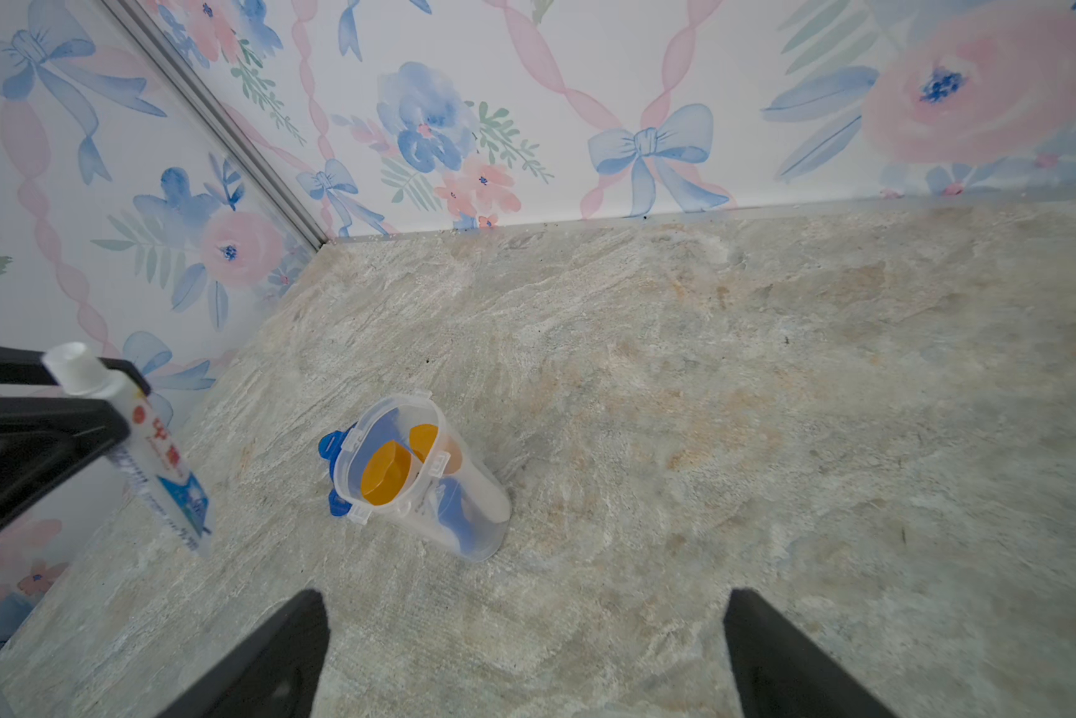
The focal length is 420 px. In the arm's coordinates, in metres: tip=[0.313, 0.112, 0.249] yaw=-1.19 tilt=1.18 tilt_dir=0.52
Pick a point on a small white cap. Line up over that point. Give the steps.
Small white cap: pixel (76, 369)
Where the gripper would land: (656, 702)
Error right in the picture ≈ -0.144 m
Error up in the picture ≈ 0.066 m
Picture right, in the arm's axes = (cos(yaw), sin(yaw)) = (cos(-1.19), sin(-1.19)) = (0.372, -0.928)
Picture up, in the arm's axes = (-sin(yaw), cos(yaw)) = (0.928, 0.372)
Move = error right × picture right + error up × picture up = -0.144 × (0.372, -0.928) + 0.066 × (0.928, 0.372) = (0.008, 0.158) m
Goal = tip + move = (0.313, 0.112) + (0.008, 0.158) = (0.321, 0.270) m
Length of the move = √(0.008² + 0.158²) = 0.158 m
Lined up before moving (within 0.02 m)? 0.158 ≥ 0.02, so no
